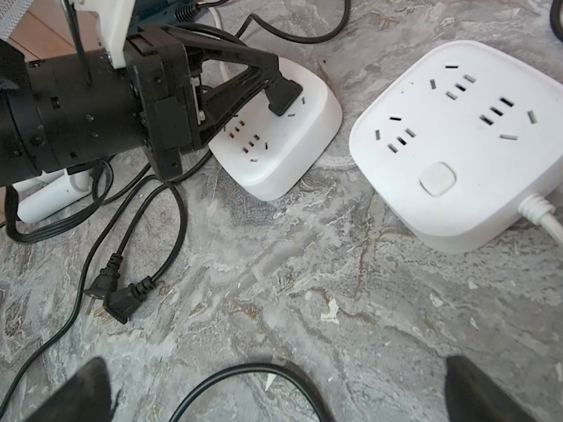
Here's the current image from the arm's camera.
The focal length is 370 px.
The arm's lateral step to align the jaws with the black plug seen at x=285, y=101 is 0.2cm to the right.
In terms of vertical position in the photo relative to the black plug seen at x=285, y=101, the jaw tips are further down.
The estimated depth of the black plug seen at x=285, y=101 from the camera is 27.4cm.
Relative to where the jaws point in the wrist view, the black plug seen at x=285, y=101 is 0.7cm up.
